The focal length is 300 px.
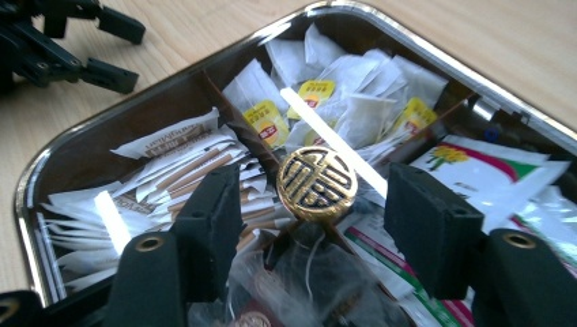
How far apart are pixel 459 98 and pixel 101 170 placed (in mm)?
241

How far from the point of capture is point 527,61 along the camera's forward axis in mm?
258

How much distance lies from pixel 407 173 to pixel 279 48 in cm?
15.7

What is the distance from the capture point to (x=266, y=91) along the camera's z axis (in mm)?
202

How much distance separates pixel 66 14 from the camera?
265mm

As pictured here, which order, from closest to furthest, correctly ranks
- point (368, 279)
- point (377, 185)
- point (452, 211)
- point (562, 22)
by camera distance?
point (452, 211)
point (368, 279)
point (377, 185)
point (562, 22)

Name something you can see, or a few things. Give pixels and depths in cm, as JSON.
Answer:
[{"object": "round gold knob", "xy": [315, 184], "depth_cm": 13.0}]

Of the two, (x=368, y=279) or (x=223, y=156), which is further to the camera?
(x=223, y=156)

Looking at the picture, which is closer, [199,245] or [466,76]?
[199,245]

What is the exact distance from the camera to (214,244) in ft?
0.23

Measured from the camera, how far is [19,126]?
264mm

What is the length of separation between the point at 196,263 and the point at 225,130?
14.3cm

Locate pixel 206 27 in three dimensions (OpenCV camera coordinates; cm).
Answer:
(-8.8, -14.6, 31.8)

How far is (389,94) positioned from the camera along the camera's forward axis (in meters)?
0.19

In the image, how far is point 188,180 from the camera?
0.583 ft

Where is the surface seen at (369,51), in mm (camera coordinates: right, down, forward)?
(58, -80, 211)

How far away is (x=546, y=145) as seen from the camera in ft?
0.52

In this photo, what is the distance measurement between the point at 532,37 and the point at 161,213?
1.144 ft
